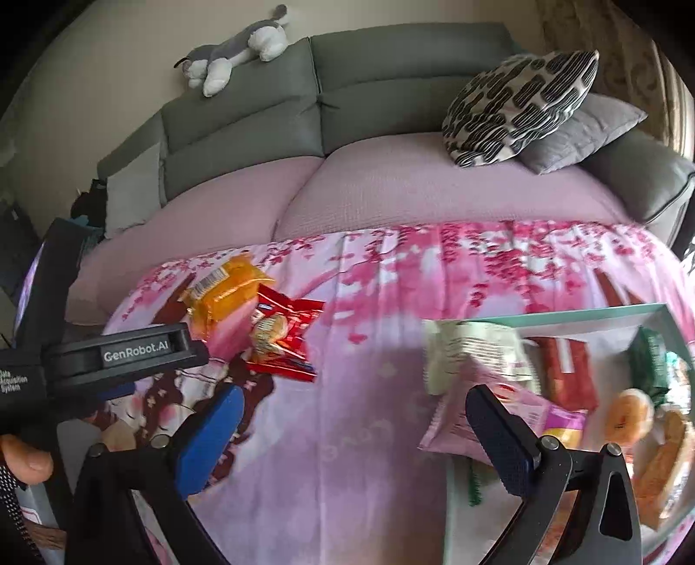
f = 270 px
[request] Estimate the distance that separates the surface at (401, 391) and the surface at (219, 422). I need it in centimetres. Reply in plain English.
[reply] Taking depth into account, the surface at (401, 391) and the surface at (219, 422) are 14.5 centimeters apart.
[request] What's the distance to the surface at (219, 422) from the camera position, in centimetres? Reply in plain English.
[reply] The surface at (219, 422) is at a depth of 8.3 centimeters.
[request] does the surface at (484, 170) exceed 19 centimeters in distance from the camera
Answer yes or no.
[reply] yes
[request] How far back from the surface at (231, 456) is the surface at (201, 336) along the optical axis, in centimetres? Reply in plain English.
[reply] The distance from the camera to the surface at (201, 336) exceeds that to the surface at (231, 456) by 9.7 centimeters.
[request] Is the camera more than 10 centimeters away from the surface at (515, 419)? Answer yes or no.
[reply] no
[request] What's the range from the camera to the surface at (401, 391), in centimetres? Reply in plain English.
[reply] The estimated depth of the surface at (401, 391) from the camera is 19.7 centimeters.
[request] Find the distance between the surface at (280, 434) and the camera. I need it in centimetres. Reply in plain English.
[reply] The camera is separated from the surface at (280, 434) by 19.1 centimeters.
[request] Any idea how far the surface at (231, 456) is from the surface at (484, 170), in centimetres? Reply in plain English.
[reply] The real-world distance between the surface at (231, 456) and the surface at (484, 170) is approximately 54.9 centimeters.
